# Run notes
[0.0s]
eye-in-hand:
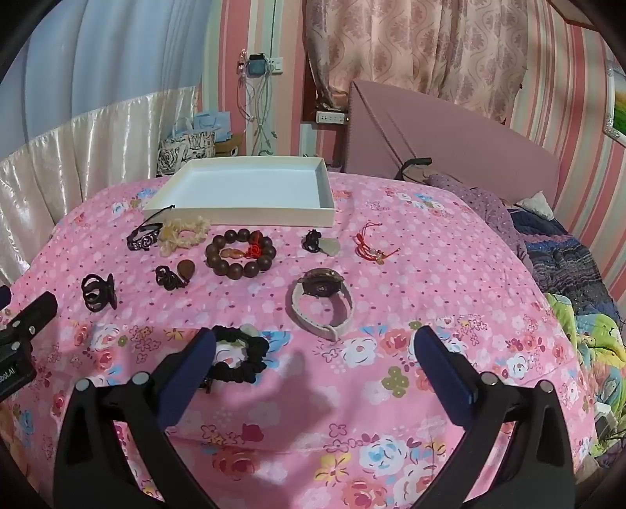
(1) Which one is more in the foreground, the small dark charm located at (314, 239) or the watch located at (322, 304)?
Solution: The watch
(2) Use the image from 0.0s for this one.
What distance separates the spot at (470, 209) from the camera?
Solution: 50cm
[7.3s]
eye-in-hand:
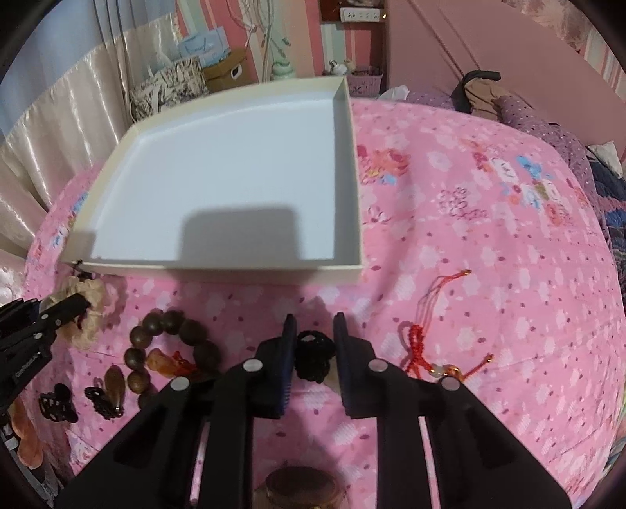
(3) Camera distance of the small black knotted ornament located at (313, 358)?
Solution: 11cm
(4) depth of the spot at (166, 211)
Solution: 21cm
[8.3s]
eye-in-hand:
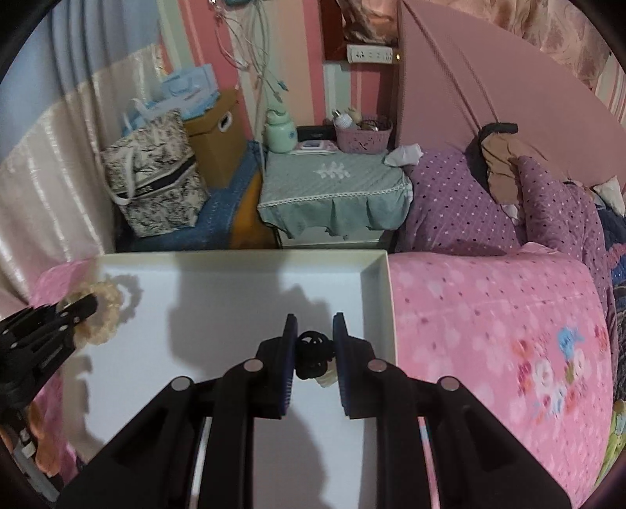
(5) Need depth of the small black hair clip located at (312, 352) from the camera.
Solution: 11cm
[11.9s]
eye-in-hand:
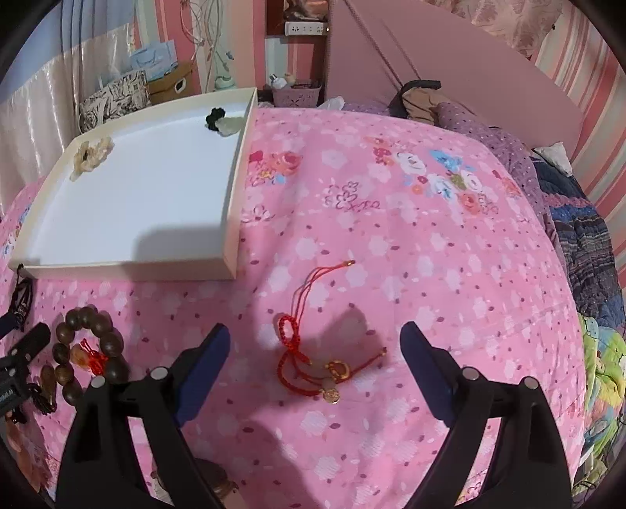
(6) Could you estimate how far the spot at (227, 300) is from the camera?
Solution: 15cm
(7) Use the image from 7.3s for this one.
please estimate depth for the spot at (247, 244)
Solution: 18cm
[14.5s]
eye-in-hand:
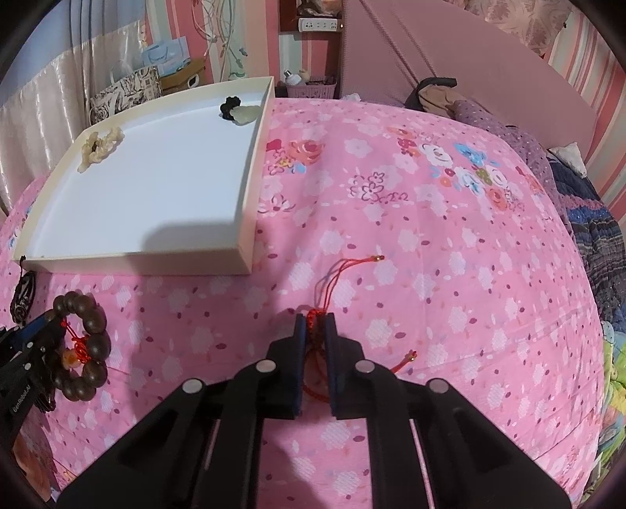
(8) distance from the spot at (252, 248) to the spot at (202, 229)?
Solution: 5cm
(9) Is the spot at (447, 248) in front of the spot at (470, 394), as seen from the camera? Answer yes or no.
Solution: No
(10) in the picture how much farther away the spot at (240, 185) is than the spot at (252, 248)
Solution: 3cm
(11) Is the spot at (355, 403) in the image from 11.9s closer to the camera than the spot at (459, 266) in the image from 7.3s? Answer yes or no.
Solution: Yes
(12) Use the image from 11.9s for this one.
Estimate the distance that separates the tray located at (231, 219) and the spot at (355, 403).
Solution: 14cm
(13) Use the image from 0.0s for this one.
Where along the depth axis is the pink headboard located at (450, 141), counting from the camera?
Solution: 109cm
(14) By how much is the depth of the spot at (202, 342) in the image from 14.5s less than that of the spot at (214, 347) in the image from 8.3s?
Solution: 5cm
